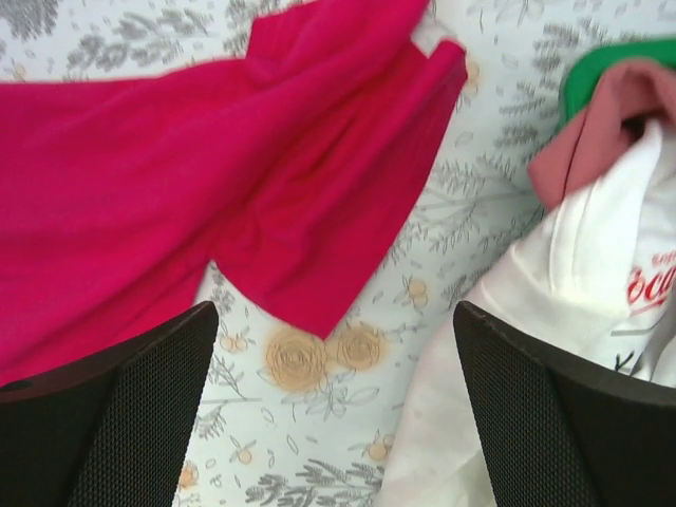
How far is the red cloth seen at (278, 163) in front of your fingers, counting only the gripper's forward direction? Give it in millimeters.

118 mm

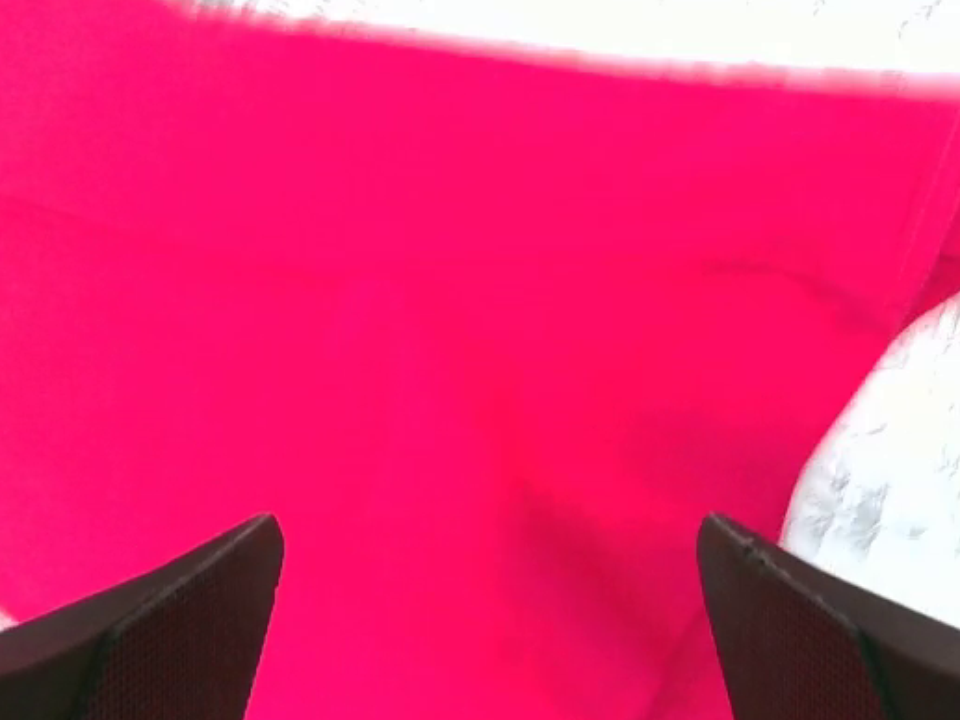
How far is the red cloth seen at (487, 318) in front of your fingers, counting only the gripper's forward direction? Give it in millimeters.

136 mm

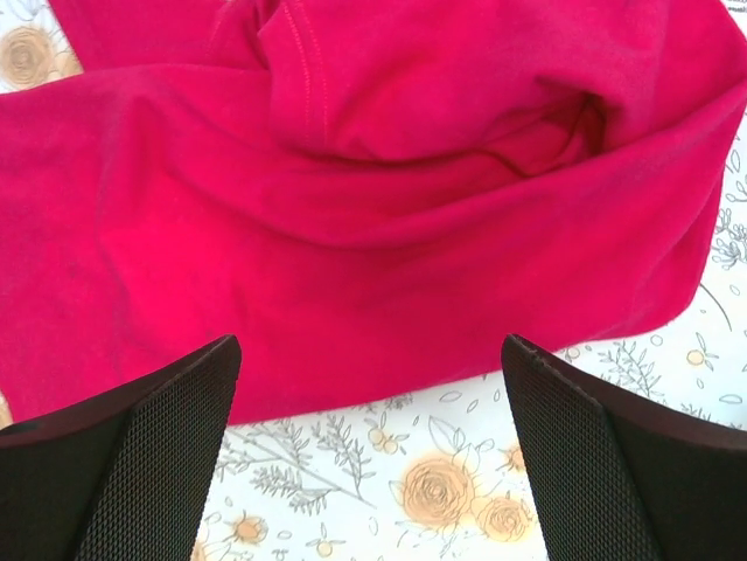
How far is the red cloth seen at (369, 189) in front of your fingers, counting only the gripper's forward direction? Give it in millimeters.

121 mm

